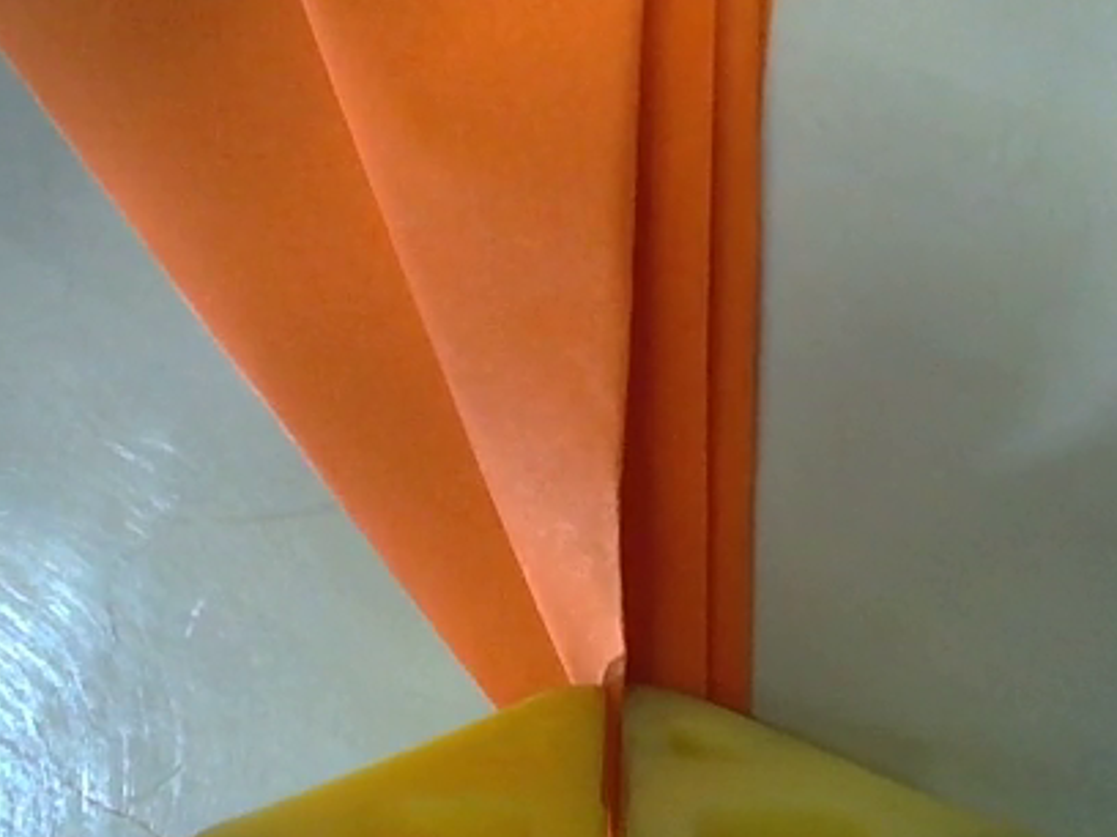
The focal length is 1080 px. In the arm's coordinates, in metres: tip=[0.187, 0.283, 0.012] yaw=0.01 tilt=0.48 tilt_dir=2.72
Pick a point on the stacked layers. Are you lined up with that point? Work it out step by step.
Stacked layers: at (474, 113)
Spot straight below the gripper: (626, 731)
Error right in the image ≈ -0.010 m
Error up in the image ≈ 0.054 m
Image right, in the arm's axes = (cos(yaw), sin(yaw)) = (cos(0.01), sin(0.01)) = (1.000, 0.010)
Image up, in the arm's axes = (-sin(yaw), cos(yaw)) = (-0.010, 1.000)
Move = error right × image right + error up × image up = -0.010 × (1.000, 0.010) + 0.054 × (-0.010, 1.000) = (-0.011, 0.054) m
New position = tip + move = (0.187, 0.283) + (-0.011, 0.054) = (0.176, 0.337) m
Distance to move = √((-0.011)² + 0.054²) = 0.055 m
Lined up (within 0.02 m)? 0.055 ≥ 0.02, so no
